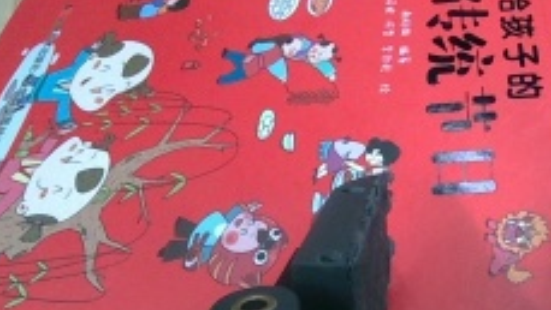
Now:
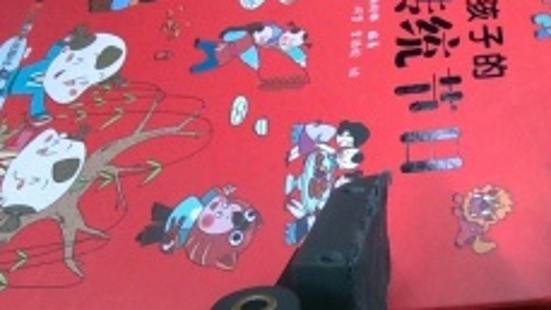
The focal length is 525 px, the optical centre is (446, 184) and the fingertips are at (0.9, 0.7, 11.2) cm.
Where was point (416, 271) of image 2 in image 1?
[447, 298]
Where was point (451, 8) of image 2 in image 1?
[484, 25]
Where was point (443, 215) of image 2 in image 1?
[476, 240]
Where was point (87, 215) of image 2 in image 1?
[109, 227]
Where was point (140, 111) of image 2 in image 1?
[166, 122]
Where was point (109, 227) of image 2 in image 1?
[131, 240]
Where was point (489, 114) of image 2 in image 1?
[524, 136]
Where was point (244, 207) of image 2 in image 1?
[269, 225]
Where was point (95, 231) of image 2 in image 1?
[116, 245]
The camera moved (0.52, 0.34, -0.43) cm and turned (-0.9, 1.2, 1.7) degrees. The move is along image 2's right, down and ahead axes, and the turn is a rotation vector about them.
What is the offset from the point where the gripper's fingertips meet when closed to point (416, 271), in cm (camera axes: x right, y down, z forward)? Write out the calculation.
In image 1: (447, 298)
Lens distortion: small
Corrected for the turn = (447, 298) rotated by (0.9, -1.2, -1.7) degrees = (439, 289)
Parallax in x = 439 − 416 = 23 px
Pixels from centre = 439 − 446 = -7 px
Depth = (focal length × move right − pixels from centre × move ahead) / parallax = (525 × 0.52 − (-7) × (-0.43)) / 23 = (273 − 3.01) / 23 = 269.99 / 23 = 11.7 cm
Right of the camera = (x − centre x) × depth / focal length = (416 − 446) × 11.7 / 525 = -0.7 cm
Down from the camera = (y − centre y) × depth / focal length = (271 − 184) × 11.7 / 525 = 1.9 cm
Offset = (right, down, depth) − fingertips = (-0.7, 1.9, 11.7) − (0.9, 0.7, 11.2) = (-1.6, 1.2, 0.5) cm
Between the fingers? maybe
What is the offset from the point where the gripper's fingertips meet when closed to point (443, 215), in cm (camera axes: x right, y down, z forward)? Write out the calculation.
In image 1: (476, 240)
Lens distortion: small
Corrected for the turn = (476, 240) rotated by (0.9, -1.2, -1.7) degrees = (466, 231)
Parallax in x = 466 − 443 = 23 px
Pixels from centre = 466 − 446 = 20 px
Depth = (focal length × move right − pixels from centre × move ahead) / parallax = (525 × 0.52 − 20 × (-0.43)) / 23 = (273 − (-8.6)) / 23 = 281.6 / 23 = 12.2 cm
Right of the camera = (x − centre x) × depth / focal length = (443 − 446) × 12.2 / 525 = -0.1 cm
Down from the camera = (y − centre y) × depth / focal length = (215 − 184) × 12.2 / 525 = 0.7 cm
Offset = (right, down, depth) − fingertips = (-0.1, 0.7, 12.2) − (0.9, 0.7, 11.2) = (-1.0, 0.0, 1.0) cm
Between the fingers? maybe
